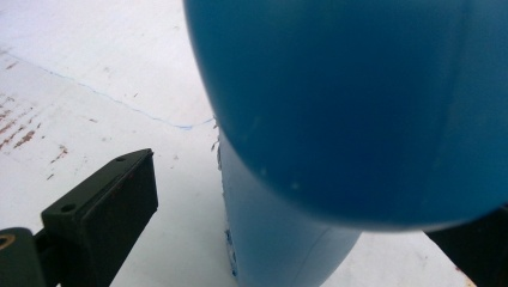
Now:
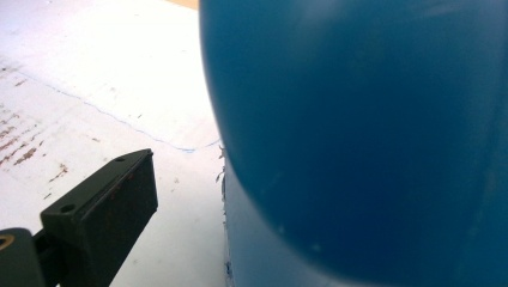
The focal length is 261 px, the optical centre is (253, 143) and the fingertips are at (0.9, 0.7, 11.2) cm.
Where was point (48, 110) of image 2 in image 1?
[43, 92]
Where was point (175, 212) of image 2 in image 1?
[176, 187]
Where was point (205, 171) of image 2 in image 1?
[203, 147]
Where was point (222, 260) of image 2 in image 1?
[223, 230]
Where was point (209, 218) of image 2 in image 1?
[209, 192]
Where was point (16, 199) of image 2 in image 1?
[19, 180]
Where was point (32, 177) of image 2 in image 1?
[34, 159]
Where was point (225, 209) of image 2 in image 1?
[222, 177]
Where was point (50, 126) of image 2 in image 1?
[46, 108]
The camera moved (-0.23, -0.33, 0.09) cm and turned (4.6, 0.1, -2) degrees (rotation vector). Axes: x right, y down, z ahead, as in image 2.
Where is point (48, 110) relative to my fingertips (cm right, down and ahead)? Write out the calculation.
Match in image 1: (43, 92)
Lens distortion: small
With the camera's turn undone = (43, 92) rotated by (-4.6, -0.1, 2) degrees = (47, 106)
Shift in y = 106 - 110 = -4 px, too small to triangulate
Estimated depth ≈ 22.6 cm
Right of the camera ≈ -17.9 cm
Down from the camera ≈ -2.9 cm
From the fingertips = (right, down, depth) - fingertips = (-17.9, -2.9, 22.6) - (0.9, 0.7, 11.2) = (-18.8, -3.6, 11.4) cm
Between the fingers? no
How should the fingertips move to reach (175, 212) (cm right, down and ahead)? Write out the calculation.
Match in image 1: (176, 187)
Lens distortion: small
With the camera's turn undone = (176, 187) rotated by (-4.6, -0.1, 2) degrees = (172, 206)
Shift in y = 206 - 212 = -6 px, too small to triangulate
Estimated depth ≈ 17.6 cm
Right of the camera = (x - centre x) × depth / focal length = (175 - 253) × 17.6 / 261 = -5.3 cm
Down from the camera = (y - centre y) × depth / focal length = (212 - 143) × 17.6 / 261 = 4.7 cm
From the fingertips = (right, down, depth) - fingertips = (-5.3, 4.7, 17.6) - (0.9, 0.7, 11.2) = (-6.2, 4.0, 6.4) cm
Between the fingers? no
